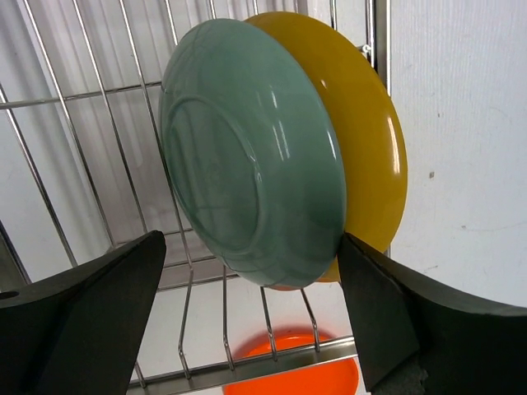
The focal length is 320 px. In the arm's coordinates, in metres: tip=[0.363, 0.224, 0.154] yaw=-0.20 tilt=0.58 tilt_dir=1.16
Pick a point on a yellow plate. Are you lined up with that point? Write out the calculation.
Yellow plate: pixel (350, 88)
Where the gripper would land: (249, 235)
Offset right in the picture ≈ 0.040 m
Offset up in the picture ≈ 0.065 m
Picture right, in the arm's axes = (cos(yaw), sin(yaw)) = (cos(-0.20), sin(-0.20)) = (0.980, -0.199)
Picture up, in the arm's axes = (-sin(yaw), cos(yaw)) = (0.199, 0.980)
Move = offset right × picture right + offset up × picture up = 0.040 × (0.980, -0.199) + 0.065 × (0.199, 0.980) = (0.052, 0.056) m
New position = tip + move = (0.363, 0.224) + (0.052, 0.056) = (0.415, 0.280) m
Length of the move = √(0.052² + 0.056²) = 0.076 m
Lined up (within 0.02 m)? 0.076 ≥ 0.02, so no
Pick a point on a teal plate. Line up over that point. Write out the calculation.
Teal plate: pixel (251, 150)
Where the gripper would land: (249, 235)
Offset right in the picture ≈ 0.001 m
Offset up in the picture ≈ 0.041 m
Picture right, in the arm's axes = (cos(yaw), sin(yaw)) = (cos(-0.20), sin(-0.20)) = (0.980, -0.199)
Picture up, in the arm's axes = (-sin(yaw), cos(yaw)) = (0.199, 0.980)
Move = offset right × picture right + offset up × picture up = 0.001 × (0.980, -0.199) + 0.041 × (0.199, 0.980) = (0.009, 0.040) m
New position = tip + move = (0.363, 0.224) + (0.009, 0.040) = (0.372, 0.264) m
Length of the move = √(0.009² + 0.040²) = 0.041 m
Lined up already (within 0.02 m)? 0.041 ≥ 0.02, so no
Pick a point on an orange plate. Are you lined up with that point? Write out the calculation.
Orange plate: pixel (335, 378)
Where the gripper would land: (249, 235)
Offset right in the picture ≈ 0.112 m
Offset up in the picture ≈ -0.254 m
Picture right, in the arm's axes = (cos(yaw), sin(yaw)) = (cos(-0.20), sin(-0.20)) = (0.980, -0.199)
Picture up, in the arm's axes = (-sin(yaw), cos(yaw)) = (0.199, 0.980)
Move = offset right × picture right + offset up × picture up = 0.112 × (0.980, -0.199) + (-0.254) × (0.199, 0.980) = (0.059, -0.271) m
New position = tip + move = (0.363, 0.224) + (0.059, -0.271) = (0.422, -0.047) m
Length of the move = √(0.059² + (-0.271)²) = 0.277 m
Lined up (within 0.02 m)? 0.277 ≥ 0.02, so no
